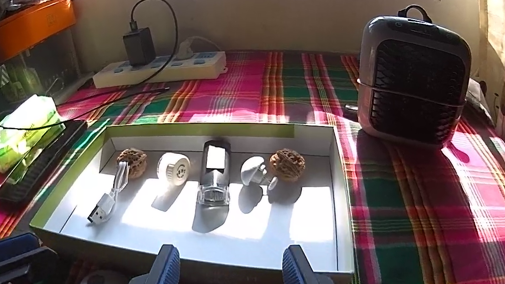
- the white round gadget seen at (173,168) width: 2.9 centimeters.
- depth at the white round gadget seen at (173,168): 23.9 centimeters.
